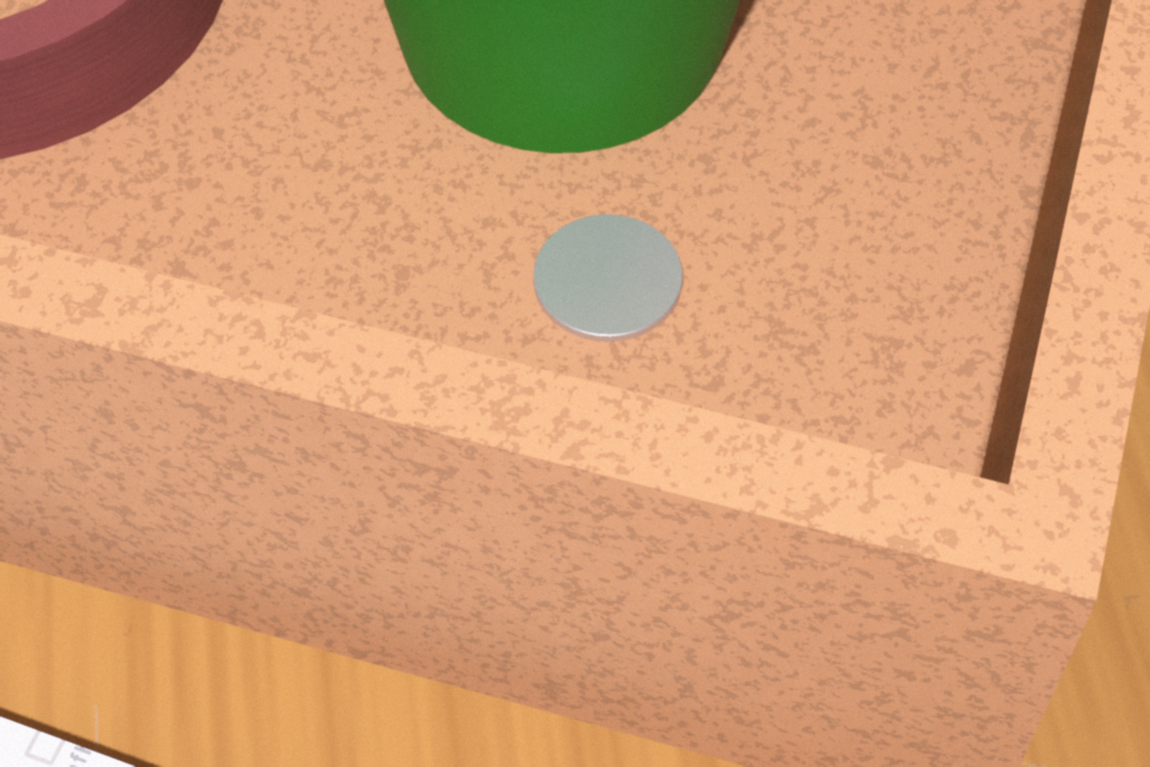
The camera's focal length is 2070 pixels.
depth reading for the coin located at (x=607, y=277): 34.7 cm
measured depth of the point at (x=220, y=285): 34.9 cm
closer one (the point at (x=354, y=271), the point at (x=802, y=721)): The point at (x=802, y=721)
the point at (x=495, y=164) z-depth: 36.3 cm
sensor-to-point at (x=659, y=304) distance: 34.5 cm
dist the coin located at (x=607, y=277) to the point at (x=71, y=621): 10.3 cm
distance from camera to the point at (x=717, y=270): 35.1 cm
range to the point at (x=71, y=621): 31.9 cm
